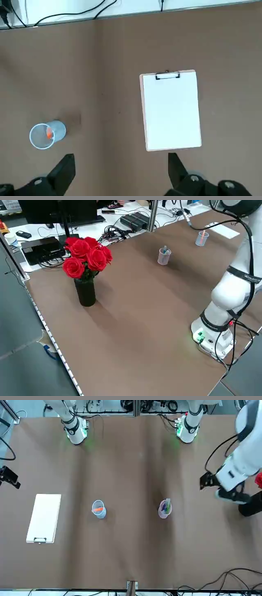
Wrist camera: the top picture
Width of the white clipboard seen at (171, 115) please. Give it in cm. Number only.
22.2
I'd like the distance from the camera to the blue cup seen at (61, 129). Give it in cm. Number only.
60.2
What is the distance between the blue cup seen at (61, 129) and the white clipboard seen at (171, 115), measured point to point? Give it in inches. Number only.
17.0
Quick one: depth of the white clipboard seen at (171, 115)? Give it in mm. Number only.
631
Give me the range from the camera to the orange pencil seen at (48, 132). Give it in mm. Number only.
586
